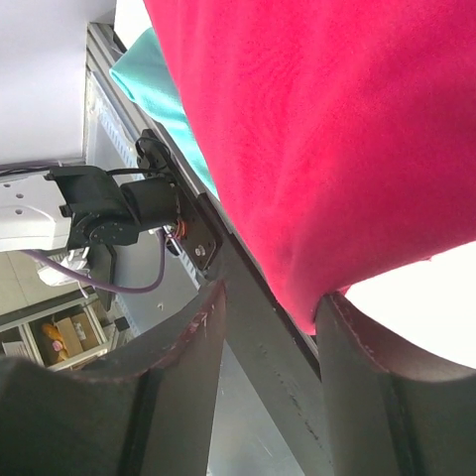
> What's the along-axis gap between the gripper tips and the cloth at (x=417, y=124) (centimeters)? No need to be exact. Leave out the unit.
2
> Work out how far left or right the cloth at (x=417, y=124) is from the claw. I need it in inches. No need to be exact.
right 2
